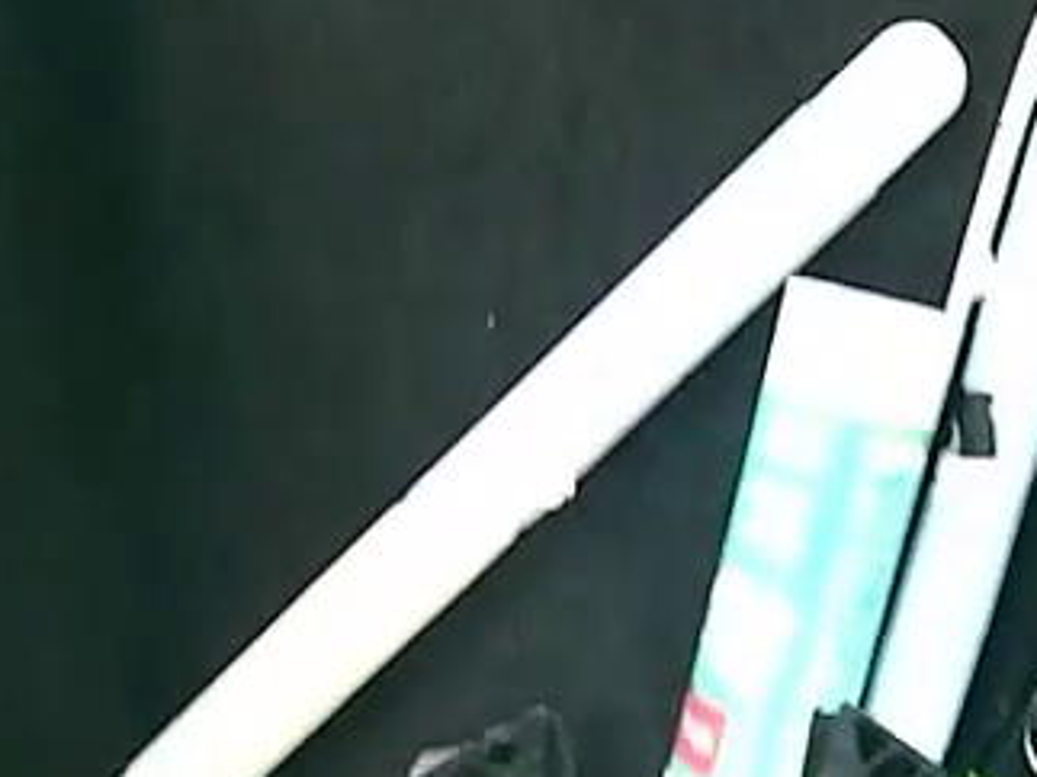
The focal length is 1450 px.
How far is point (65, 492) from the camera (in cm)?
17.9
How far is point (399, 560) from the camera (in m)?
0.173
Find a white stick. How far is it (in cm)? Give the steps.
Location: (515, 470)
Endpoints: (476, 426), (555, 506)
Apparent span = √((555 − 476)² + (506 − 426)²) = 112 px
Physical span ≈ 1.3 cm
Depth = focal length × physical span / apparent span = 1450 × 1.3 / 112 = 16.8 cm
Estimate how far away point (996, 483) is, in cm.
17.1
